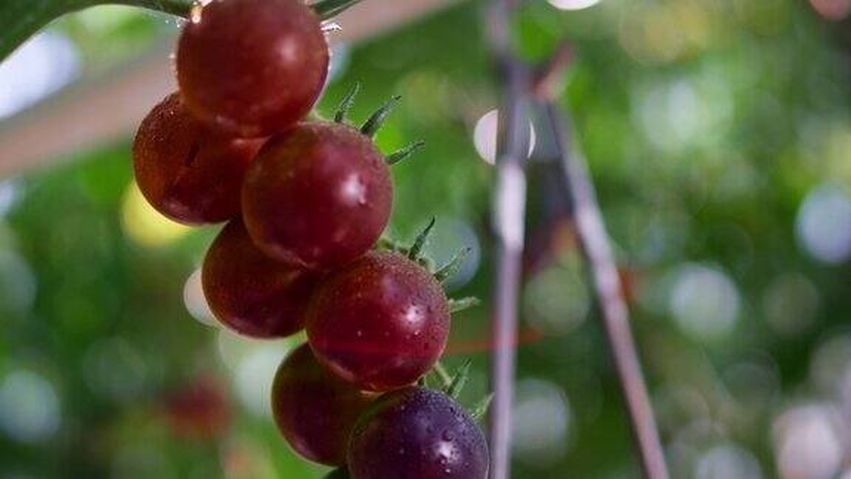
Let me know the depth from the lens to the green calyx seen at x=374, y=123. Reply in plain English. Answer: The z-distance from the camera to the green calyx seen at x=374, y=123 is 15.6 inches.
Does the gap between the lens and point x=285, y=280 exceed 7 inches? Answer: yes
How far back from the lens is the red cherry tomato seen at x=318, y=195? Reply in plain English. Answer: The red cherry tomato seen at x=318, y=195 sits 15.0 inches from the camera.
